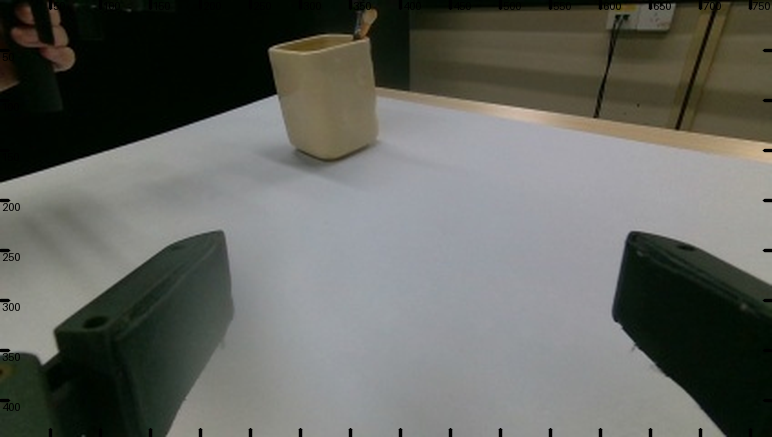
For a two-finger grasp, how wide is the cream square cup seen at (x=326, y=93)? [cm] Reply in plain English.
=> A gripper closing on the cream square cup seen at (x=326, y=93) needs an opening of about 9.5 cm.
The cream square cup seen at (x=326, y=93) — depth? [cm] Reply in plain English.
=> From the lens, the cream square cup seen at (x=326, y=93) is about 37.5 cm away.
